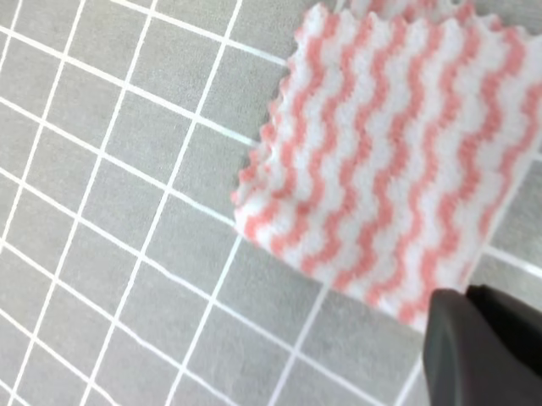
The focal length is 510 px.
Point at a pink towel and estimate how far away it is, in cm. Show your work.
Pixel: (390, 160)
Opposite edges: (279, 89), (509, 197)
Apparent size = √((509 - 279)² + (197 - 89)²) = 254 px
Actual size ≈ 10.6 cm
Distance from the camera = focal length · actual size / apparent size = 510 · 10.6 / 254 = 21.3 cm
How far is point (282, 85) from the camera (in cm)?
23.4
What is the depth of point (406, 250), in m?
0.209
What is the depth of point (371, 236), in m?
0.215
